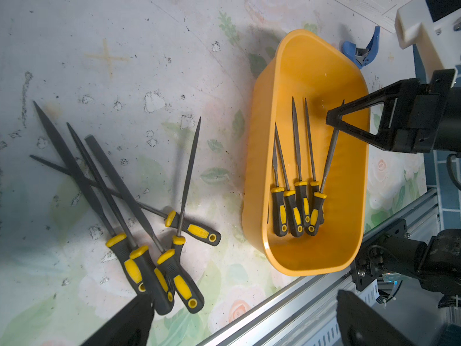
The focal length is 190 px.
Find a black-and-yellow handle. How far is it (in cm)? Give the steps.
Position in the image: (191, 296)
Endpoints: (163, 253), (199, 310)
Span in pixels = sqrt((199 - 163)**2 + (310 - 253)**2) = 67 px
Real span ~ 6.0 cm
Depth = focal length * real span / span in pixels = 190 * 6.0 / 67 = 17.0 cm
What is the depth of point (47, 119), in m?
0.154
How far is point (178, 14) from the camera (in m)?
0.204
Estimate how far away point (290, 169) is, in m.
0.273
